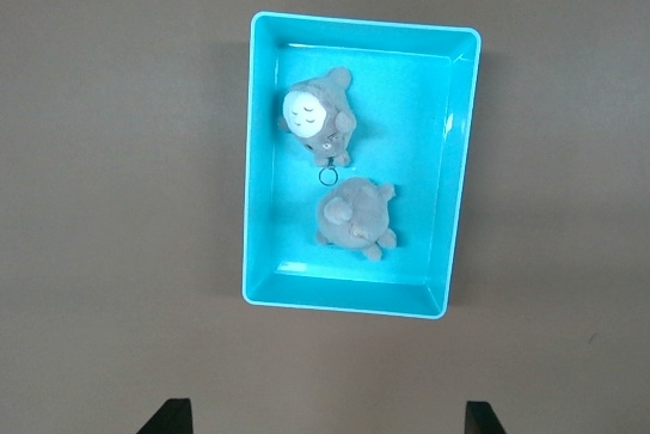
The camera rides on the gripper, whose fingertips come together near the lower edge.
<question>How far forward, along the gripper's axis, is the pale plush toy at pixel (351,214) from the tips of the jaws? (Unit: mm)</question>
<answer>385</answer>
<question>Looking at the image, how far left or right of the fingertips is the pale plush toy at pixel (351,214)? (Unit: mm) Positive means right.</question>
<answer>3</answer>
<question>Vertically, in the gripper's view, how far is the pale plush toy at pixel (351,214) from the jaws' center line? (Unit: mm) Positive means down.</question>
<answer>-73</answer>
